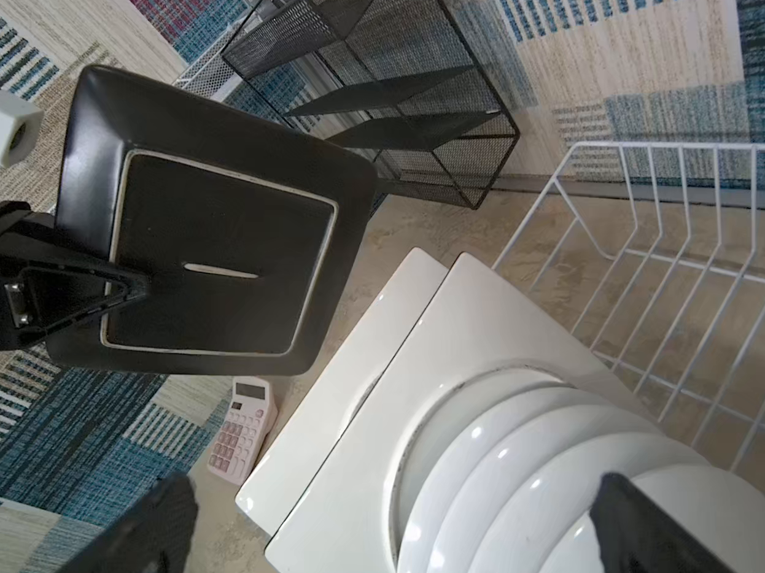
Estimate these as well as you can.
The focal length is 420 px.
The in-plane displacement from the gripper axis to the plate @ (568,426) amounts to 100 millimetres right and 93 millimetres down.
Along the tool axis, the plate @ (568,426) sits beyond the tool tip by 109 millimetres.
